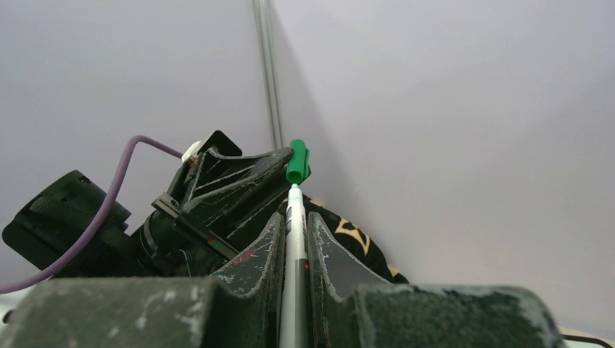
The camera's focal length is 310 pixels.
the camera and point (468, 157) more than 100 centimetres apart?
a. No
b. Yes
a
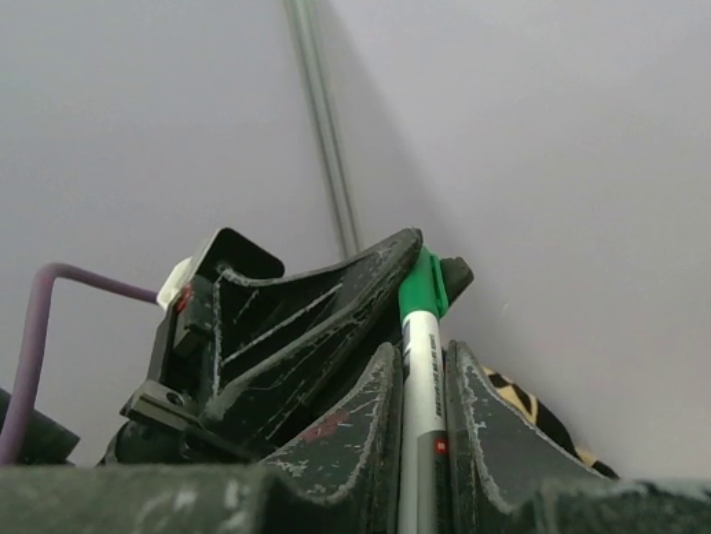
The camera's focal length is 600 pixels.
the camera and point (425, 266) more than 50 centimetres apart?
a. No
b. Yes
a
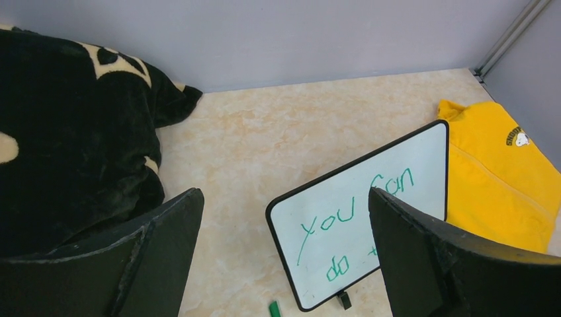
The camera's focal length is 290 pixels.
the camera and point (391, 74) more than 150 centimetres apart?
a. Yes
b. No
b
